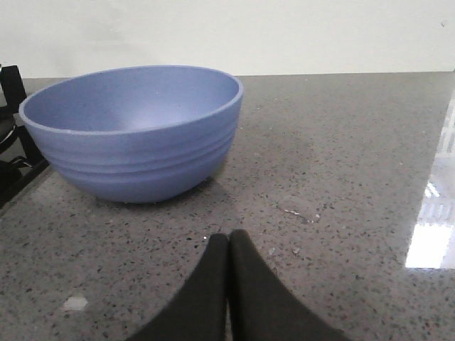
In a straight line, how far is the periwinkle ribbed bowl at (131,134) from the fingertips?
9.4 centimetres

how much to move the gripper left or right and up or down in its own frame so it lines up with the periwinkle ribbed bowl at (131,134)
left by 5.1 centimetres, then up by 2.1 centimetres

